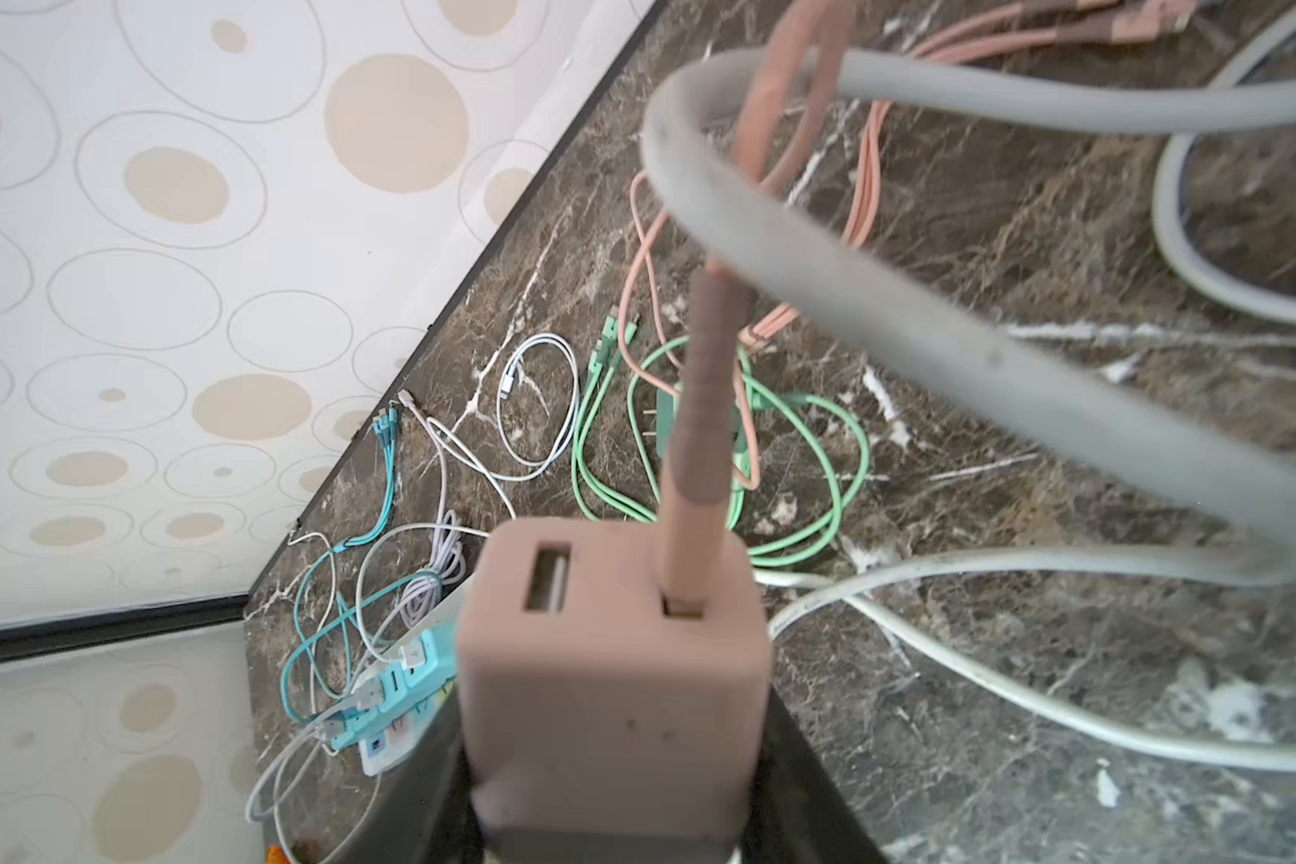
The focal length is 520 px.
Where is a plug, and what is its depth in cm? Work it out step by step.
Location: (610, 695)
Endpoints: (458, 688), (766, 695)
Span in the image = sqrt((766 - 458)**2 + (695 - 688)**2) = 308 px
Real span ~ 3.8 cm
Distance from the camera = focal length * real span / span in the image = 520 * 3.8 / 308 = 6.4 cm
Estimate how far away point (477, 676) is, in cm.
6.3
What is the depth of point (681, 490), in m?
0.062
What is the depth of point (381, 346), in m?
0.561
